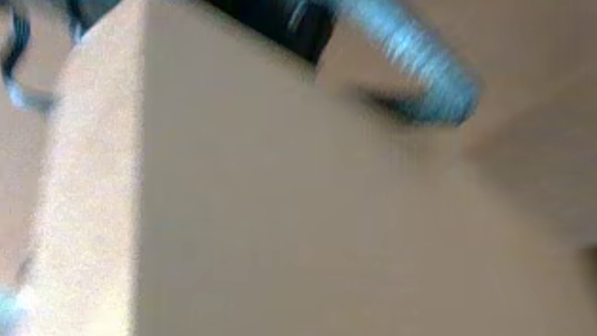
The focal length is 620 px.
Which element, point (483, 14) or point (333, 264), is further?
point (483, 14)

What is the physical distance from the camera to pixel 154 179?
0.425 feet

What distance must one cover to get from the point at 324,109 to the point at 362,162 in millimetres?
20

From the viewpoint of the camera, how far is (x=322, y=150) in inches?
6.95

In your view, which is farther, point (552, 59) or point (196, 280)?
point (552, 59)

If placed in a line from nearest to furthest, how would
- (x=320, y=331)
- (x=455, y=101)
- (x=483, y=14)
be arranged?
(x=320, y=331) < (x=455, y=101) < (x=483, y=14)

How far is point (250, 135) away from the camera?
15.8cm

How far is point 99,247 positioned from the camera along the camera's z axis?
12.5cm

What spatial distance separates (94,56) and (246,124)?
0.131 feet

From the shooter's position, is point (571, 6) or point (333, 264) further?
point (571, 6)

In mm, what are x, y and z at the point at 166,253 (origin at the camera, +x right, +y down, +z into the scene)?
(-24, 16, 121)

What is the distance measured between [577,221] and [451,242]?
136mm

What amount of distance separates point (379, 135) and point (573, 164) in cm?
16.0

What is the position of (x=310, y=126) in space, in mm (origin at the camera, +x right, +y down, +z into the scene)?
(4, -12, 180)

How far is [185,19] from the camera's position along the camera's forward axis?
16.7cm

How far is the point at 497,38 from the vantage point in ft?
1.28

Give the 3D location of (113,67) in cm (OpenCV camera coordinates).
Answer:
(-4.1, -2.3, 15.4)

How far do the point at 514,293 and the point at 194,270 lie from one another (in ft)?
0.43

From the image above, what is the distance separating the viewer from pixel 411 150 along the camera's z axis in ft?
0.71

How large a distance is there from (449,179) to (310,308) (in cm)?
10.9

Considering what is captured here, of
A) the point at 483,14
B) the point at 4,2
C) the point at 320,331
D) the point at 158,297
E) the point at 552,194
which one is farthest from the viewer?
the point at 483,14

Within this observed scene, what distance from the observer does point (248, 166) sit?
151 millimetres

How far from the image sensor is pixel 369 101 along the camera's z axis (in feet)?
0.71
